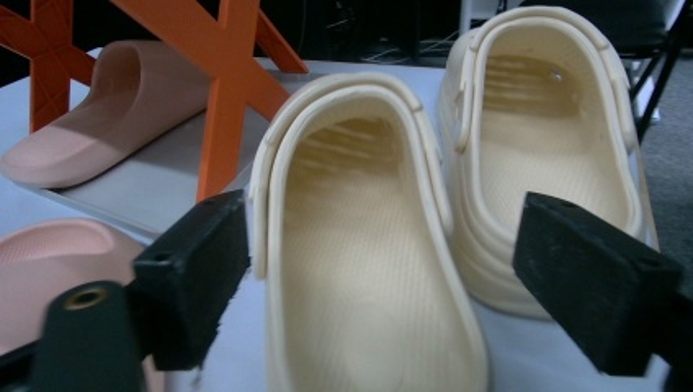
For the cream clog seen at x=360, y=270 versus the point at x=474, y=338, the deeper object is the cream clog seen at x=360, y=270.
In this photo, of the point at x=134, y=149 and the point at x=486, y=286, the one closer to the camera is the point at x=486, y=286.
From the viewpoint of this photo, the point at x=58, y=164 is 29.1 cm away.
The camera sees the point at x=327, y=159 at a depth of 26.3 cm.
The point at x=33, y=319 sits 13.7 cm from the camera.
